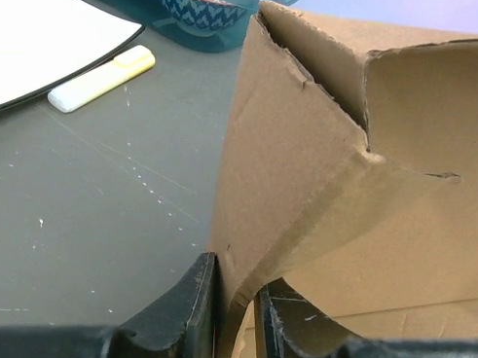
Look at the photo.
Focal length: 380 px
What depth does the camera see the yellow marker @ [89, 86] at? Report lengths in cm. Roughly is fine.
33 centimetres

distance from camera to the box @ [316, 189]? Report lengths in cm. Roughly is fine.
8 centimetres

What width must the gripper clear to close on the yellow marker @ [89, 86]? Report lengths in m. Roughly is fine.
0.02 metres

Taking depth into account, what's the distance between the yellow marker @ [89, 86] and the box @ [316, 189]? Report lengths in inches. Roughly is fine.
12 inches

